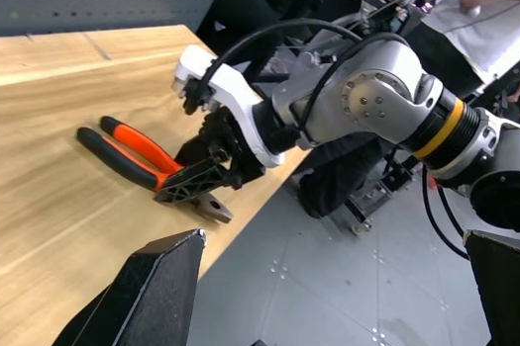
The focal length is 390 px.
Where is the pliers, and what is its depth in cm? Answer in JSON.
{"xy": [168, 178], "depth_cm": 35.1}
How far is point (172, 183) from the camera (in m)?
0.34
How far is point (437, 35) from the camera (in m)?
1.14
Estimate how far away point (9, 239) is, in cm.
25.2
